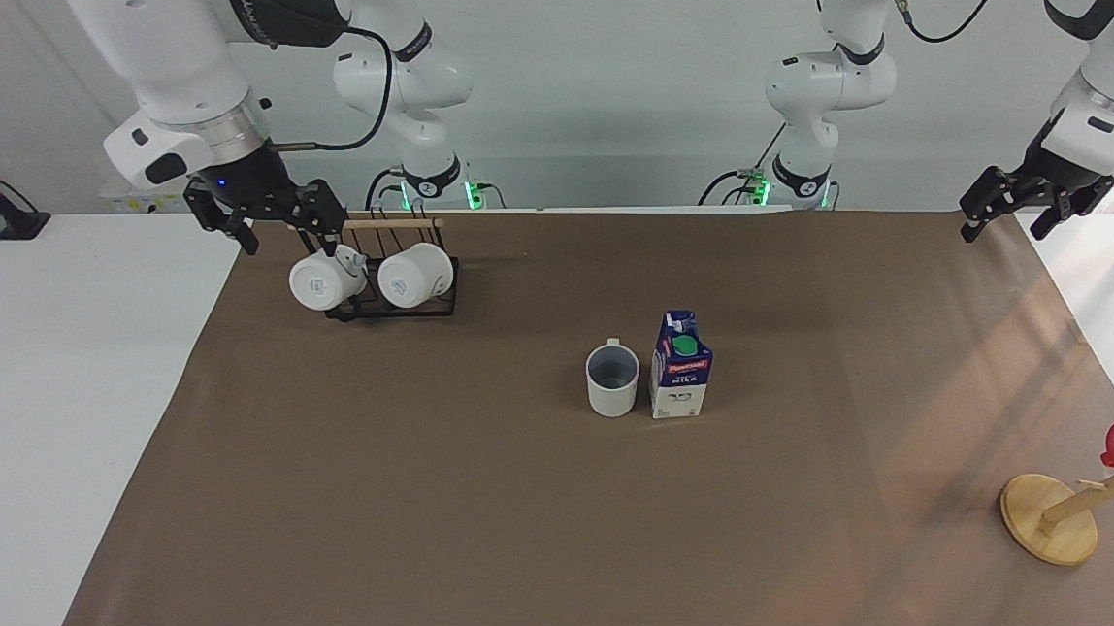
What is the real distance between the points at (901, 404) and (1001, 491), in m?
0.186
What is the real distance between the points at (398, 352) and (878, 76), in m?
1.007
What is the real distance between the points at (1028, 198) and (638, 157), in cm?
137.9
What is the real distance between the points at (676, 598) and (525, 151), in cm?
144.4
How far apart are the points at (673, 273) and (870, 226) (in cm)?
43.4
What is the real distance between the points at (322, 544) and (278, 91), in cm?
137.2
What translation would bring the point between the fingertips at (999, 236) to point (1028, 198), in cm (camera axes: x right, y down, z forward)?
-2.0, -3.0, -8.0
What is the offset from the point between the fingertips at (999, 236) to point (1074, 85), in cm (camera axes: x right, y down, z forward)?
-3.6, -11.7, -16.9
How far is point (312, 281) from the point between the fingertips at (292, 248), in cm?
25.7
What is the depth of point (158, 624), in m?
0.779
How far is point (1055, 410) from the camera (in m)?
0.997
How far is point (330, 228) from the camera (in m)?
0.664
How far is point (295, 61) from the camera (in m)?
1.595
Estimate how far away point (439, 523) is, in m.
0.864
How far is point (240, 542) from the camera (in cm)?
84.3
